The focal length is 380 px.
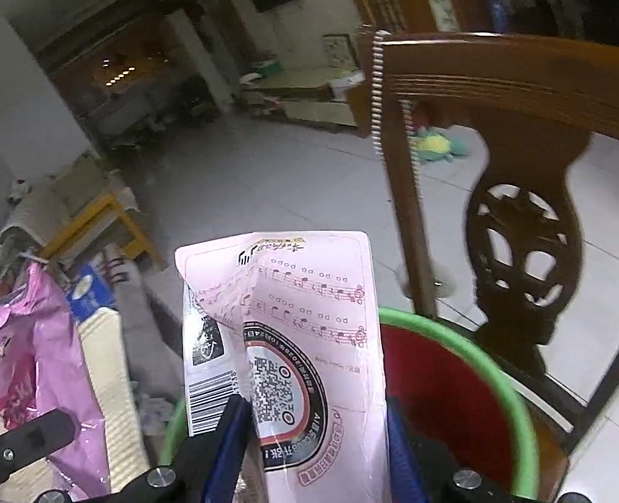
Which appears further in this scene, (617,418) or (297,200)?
(297,200)

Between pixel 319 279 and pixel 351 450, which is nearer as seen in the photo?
pixel 351 450

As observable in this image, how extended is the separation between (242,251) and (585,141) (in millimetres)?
327

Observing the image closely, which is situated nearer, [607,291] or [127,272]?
[127,272]

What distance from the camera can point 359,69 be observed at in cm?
252.0

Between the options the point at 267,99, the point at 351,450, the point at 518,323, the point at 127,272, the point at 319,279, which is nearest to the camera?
the point at 351,450

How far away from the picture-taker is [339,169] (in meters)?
2.247

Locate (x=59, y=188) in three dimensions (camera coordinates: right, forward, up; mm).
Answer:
(-2323, 2976, 689)

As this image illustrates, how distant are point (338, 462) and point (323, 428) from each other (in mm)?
10

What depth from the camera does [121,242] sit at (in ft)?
6.728

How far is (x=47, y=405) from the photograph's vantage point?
0.426ft

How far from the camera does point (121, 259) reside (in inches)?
27.76

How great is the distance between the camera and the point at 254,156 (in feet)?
9.742

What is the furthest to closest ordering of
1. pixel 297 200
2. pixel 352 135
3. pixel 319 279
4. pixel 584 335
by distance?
pixel 352 135 > pixel 297 200 > pixel 584 335 > pixel 319 279

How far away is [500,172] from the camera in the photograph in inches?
14.67

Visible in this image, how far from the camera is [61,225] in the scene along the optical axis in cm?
255.8

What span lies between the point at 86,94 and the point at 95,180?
2.401 meters

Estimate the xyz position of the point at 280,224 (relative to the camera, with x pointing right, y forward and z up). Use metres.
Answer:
(-0.151, 2.016, 0.147)

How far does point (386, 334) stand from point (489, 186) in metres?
0.231

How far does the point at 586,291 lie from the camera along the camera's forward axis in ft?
3.349

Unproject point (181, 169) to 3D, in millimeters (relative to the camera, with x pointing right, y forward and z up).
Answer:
(-1255, 3570, 847)

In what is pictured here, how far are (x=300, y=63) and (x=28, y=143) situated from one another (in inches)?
104.80

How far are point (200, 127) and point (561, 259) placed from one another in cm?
490.8
